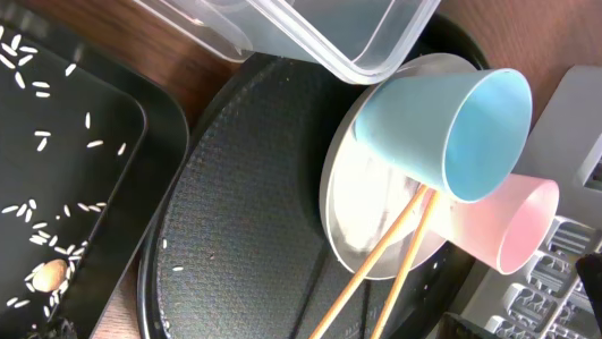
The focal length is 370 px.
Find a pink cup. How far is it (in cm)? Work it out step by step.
Location: (497, 227)
Edges: (470, 254), (518, 174)
Size in the image = √((518 - 470)² + (254 - 174)²) = 93 px
True size ≈ 6.8 cm
Distance = focal length · true size / size in the image = 370 · 6.8 / 93 = 27.1 cm
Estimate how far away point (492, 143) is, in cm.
23.2
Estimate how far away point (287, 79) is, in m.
0.231
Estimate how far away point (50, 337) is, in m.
0.083
